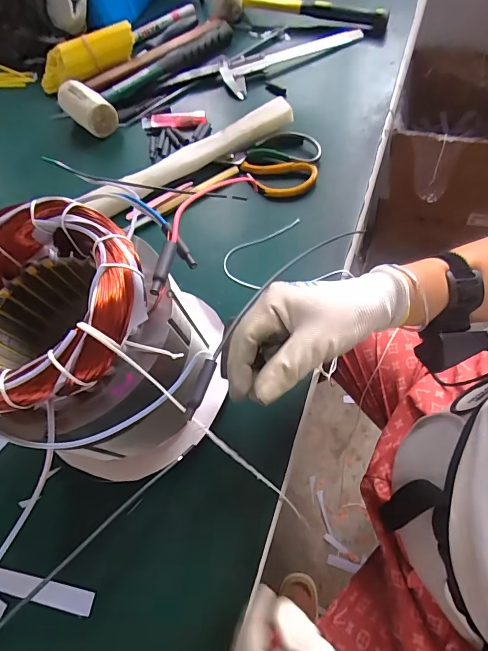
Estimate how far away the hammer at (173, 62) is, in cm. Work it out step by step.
Edges: (59, 106), (232, 31)
True span parallel to the image plane ≈ 28.3 cm
Span in the image = √((232 - 59)² + (106 - 31)²) = 189 px
Focal length ≈ 390 px
Depth = focal length × true span / span in the image = 390 × 28.3 / 189 = 58.4 cm
